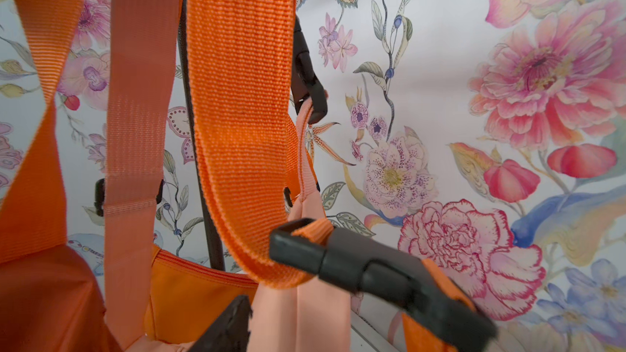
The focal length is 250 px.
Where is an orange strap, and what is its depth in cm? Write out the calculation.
Position in the image: (240, 23)
Edges: (195, 125), (287, 120)
Span in pixels = sqrt((287 - 195)^2 + (125 - 120)^2) = 92 px
True span ≈ 2.8 cm
Distance = focal length * true span / span in pixels = 250 * 2.8 / 92 = 7.6 cm
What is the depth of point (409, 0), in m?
0.293
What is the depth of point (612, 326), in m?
0.198
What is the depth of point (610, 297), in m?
0.196
